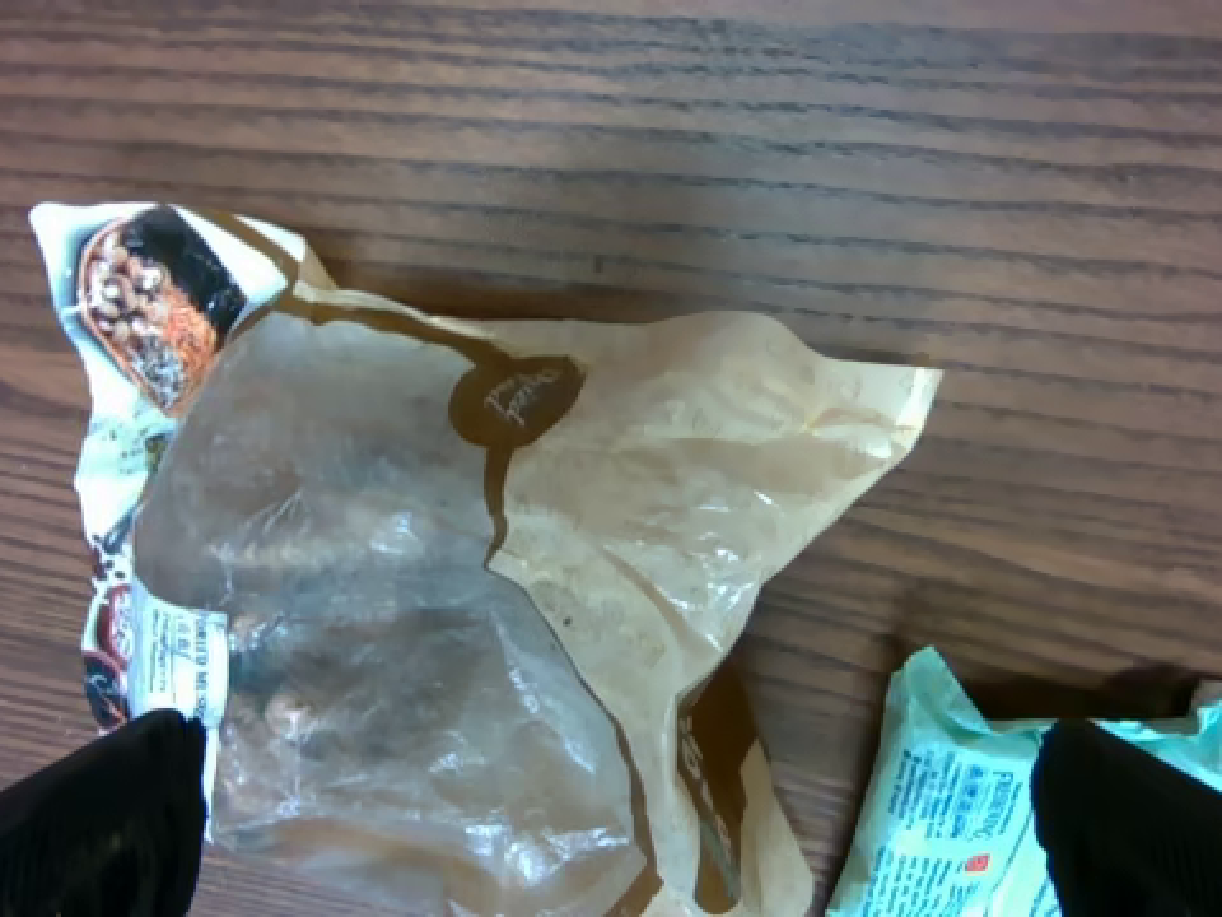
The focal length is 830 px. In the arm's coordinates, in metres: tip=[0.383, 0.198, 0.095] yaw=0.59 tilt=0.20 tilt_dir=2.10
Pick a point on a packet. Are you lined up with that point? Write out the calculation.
Packet: pixel (446, 523)
Spot straight below the gripper: (636, 615)
Error right in the image ~ -0.032 m
Error up in the image ~ 0.013 m
Image right, in the arm's axes = (cos(yaw), sin(yaw)) = (cos(0.59), sin(0.59)) = (0.831, 0.556)
Image up, in the arm's axes = (-sin(yaw), cos(yaw)) = (-0.556, 0.831)
Move = error right * image right + error up * image up = -0.032 * (0.831, 0.556) + 0.013 * (-0.556, 0.831) = (-0.034, -0.007) m
Target = tip + move = (0.383, 0.198) + (-0.034, -0.007) = (0.349, 0.191) m
Distance to move = sqrt((-0.034)**2 + (-0.007)**2) = 0.035 m
Lined up (within 0.02 m)? 0.035 >= 0.02, so no
